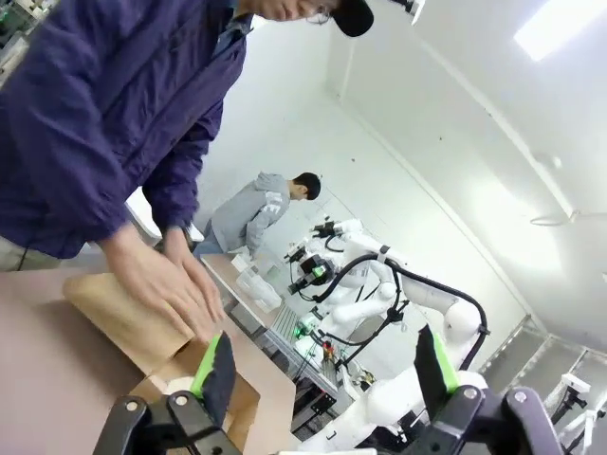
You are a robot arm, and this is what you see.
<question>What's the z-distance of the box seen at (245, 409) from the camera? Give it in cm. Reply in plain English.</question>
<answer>61.9 cm or so.</answer>
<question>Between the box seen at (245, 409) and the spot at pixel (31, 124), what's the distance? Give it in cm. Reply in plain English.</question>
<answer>It comes to 61.2 cm.</answer>
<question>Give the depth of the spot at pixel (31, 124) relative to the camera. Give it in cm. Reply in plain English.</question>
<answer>It's roughly 29.9 cm from the lens.</answer>
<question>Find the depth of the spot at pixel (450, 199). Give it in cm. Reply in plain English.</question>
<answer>I'd estimate 333.1 cm.</answer>
